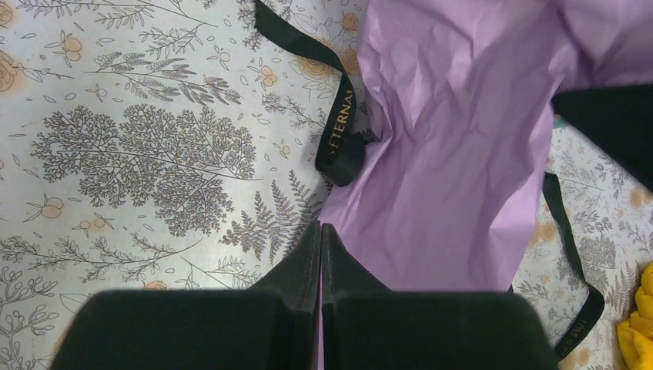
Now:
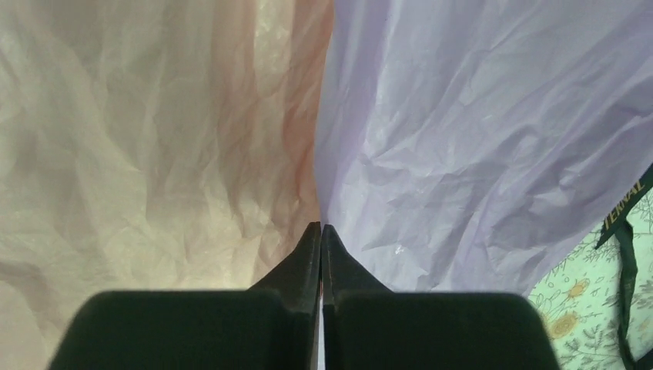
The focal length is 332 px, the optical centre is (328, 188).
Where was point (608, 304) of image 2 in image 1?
hidden
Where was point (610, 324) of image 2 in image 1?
hidden
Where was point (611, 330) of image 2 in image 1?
hidden
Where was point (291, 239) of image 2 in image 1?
[304, 221]
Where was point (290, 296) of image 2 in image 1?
on the gripper
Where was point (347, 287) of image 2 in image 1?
on the gripper
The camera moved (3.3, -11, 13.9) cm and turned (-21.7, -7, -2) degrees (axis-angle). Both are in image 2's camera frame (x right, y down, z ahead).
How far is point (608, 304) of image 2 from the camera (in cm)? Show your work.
Match in image 1: hidden, so can't triangulate
Depth by eye ≈ 28.2 cm
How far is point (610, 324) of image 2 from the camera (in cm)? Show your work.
Match in image 1: hidden, so can't triangulate
Depth by eye ≈ 29.7 cm
